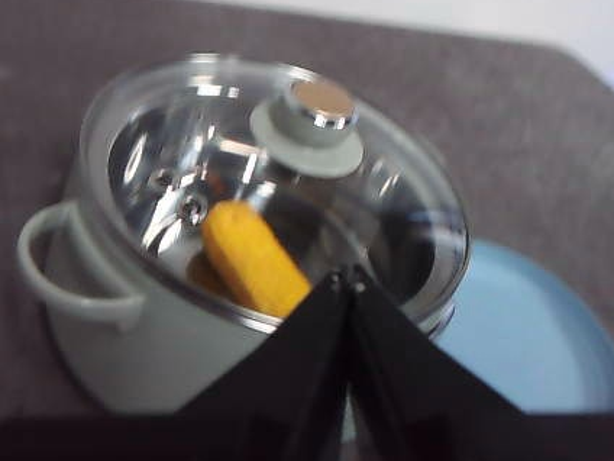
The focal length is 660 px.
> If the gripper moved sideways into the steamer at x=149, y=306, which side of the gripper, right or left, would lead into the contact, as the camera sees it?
left
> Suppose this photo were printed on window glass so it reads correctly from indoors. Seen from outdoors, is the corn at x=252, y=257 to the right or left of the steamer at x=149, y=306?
left
